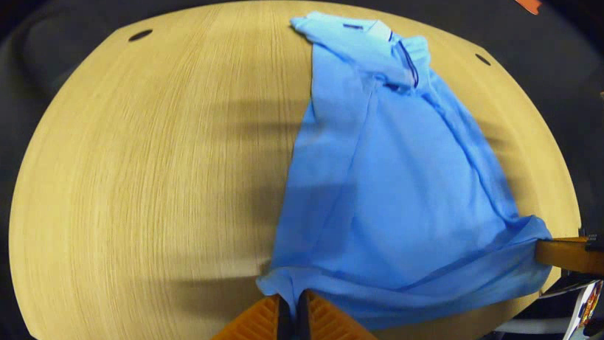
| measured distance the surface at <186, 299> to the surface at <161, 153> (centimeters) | 16.0 |
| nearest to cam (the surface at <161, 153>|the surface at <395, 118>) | surface at <161, 153> |
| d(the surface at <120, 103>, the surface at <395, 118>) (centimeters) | 35.1 |
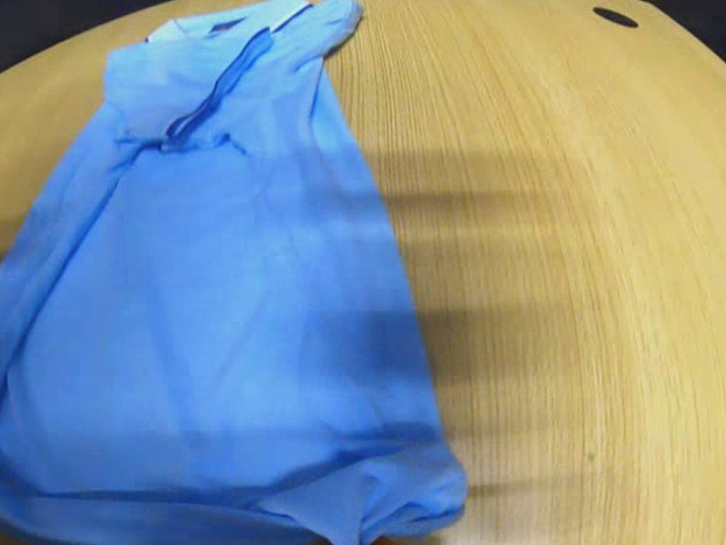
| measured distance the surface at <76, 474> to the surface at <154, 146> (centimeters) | 22.1 |
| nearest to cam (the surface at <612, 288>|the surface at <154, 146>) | surface at <612, 288> |
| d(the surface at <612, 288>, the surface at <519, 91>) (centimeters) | 17.5 |
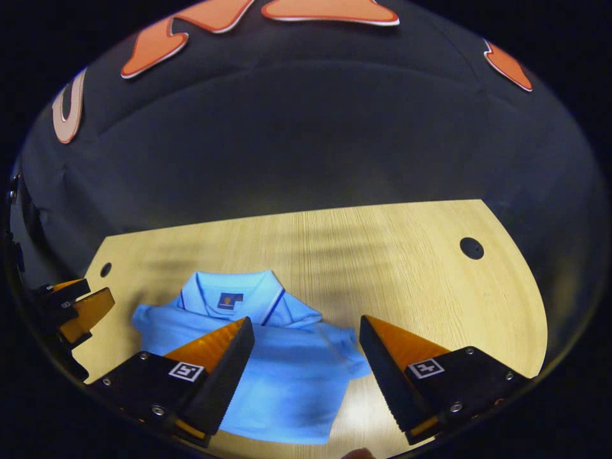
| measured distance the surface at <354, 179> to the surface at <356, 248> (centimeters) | 13.2 |
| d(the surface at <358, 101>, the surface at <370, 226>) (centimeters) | 24.2 |
